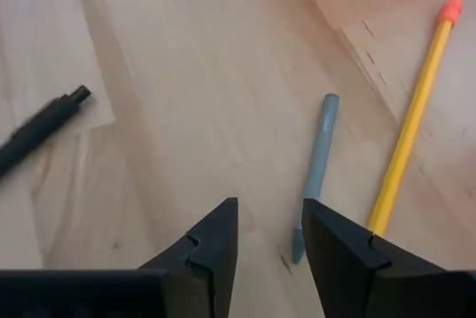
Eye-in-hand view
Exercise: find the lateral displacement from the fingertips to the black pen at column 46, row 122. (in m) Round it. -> left 0.11
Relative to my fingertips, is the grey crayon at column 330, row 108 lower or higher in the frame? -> Higher.
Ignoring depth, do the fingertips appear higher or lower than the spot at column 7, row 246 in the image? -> Higher.
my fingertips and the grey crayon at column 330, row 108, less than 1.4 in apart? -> No.
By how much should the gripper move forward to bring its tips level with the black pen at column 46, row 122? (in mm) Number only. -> 42
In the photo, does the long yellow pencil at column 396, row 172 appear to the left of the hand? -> No.
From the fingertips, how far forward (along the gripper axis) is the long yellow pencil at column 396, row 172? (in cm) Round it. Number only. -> 3
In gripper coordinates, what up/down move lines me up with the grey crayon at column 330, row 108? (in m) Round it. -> up 0.03
